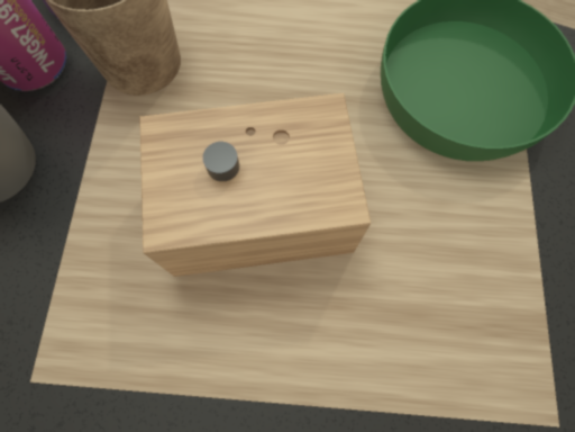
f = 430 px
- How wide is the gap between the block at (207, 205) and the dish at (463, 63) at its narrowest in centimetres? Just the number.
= 4.5
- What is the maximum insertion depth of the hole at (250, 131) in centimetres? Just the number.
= 0.3
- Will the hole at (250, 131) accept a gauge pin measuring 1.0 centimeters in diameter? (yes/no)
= No
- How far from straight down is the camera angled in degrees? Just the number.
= 19
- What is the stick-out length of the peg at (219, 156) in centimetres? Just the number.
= 1.2
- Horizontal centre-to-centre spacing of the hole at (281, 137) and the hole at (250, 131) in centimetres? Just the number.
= 1.8
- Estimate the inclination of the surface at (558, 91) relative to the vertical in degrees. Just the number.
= 12
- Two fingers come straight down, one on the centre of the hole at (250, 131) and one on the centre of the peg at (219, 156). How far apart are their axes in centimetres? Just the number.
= 2.6
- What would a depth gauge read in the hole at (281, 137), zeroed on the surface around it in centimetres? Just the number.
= 0.3
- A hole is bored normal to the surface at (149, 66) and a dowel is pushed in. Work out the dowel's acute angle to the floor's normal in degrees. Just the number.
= 86
